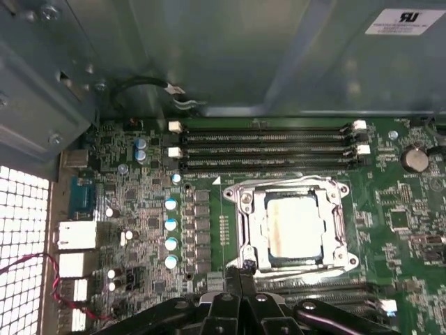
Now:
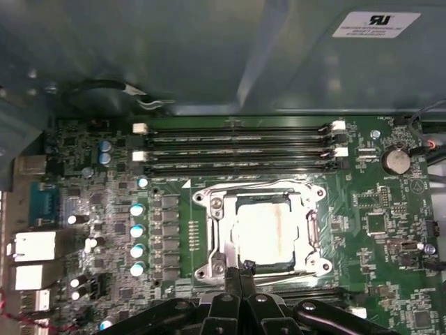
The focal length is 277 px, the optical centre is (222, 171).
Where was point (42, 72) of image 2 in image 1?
[98, 67]
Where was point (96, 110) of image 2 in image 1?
[134, 110]
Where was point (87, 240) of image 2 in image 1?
[122, 233]
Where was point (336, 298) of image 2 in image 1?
[364, 292]
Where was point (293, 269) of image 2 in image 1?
[321, 263]
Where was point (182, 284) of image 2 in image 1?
[214, 277]
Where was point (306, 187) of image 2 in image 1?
[330, 184]
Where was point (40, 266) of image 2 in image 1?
[82, 255]
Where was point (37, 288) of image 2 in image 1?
[79, 276]
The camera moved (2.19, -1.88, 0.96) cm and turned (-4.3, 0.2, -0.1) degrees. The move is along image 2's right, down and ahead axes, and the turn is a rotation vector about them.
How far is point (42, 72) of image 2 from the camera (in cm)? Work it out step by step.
In image 1: (98, 67)
Lens distortion: small
With the camera's turn undone = (98, 67) rotated by (4.3, -0.2, 0.1) degrees = (93, 42)
Parallax in x = 93 − 42 = 51 px
Pixels from centre = 93 − 222 = -129 px
Depth = (focal length × move right − pixels from centre × move ahead) / parallax = (277 × 2.19 − (-129) × 0.96) / 51 = (606.63 − (-123.84)) / 51 = 730.47 / 51 = 14.3 cm
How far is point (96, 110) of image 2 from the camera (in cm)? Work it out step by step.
In image 1: (134, 110)
Lens distortion: small
With the camera's turn undone = (134, 110) rotated by (4.3, -0.2, 0.1) degrees = (131, 88)
Parallax in x = 131 − 96 = 35 px
Pixels from centre = 131 − 222 = -91 px
Depth = (focal length × move right − pixels from centre × move ahead) / parallax = (277 × 2.19 − (-91) × 0.96) / 35 = (606.63 − (-87.36)) / 35 = 693.99 / 35 = 19.8 cm
